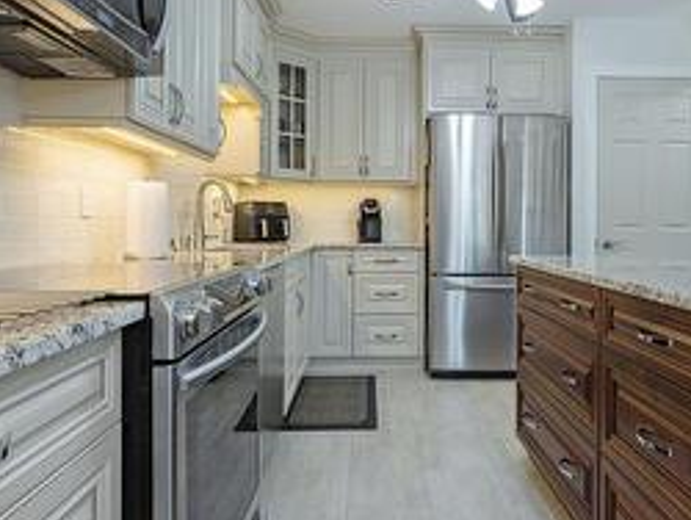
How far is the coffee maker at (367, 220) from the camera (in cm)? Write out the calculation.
Endpoints: (369, 198), (369, 243)
Actual size ~ 34.9 cm
Size in pixels = 243 - 198 = 45 px
Focal length ~ 730 px
Depth = focal length * actual size / size in pixels = 730 * 34.9 / 45 = 566.2 cm
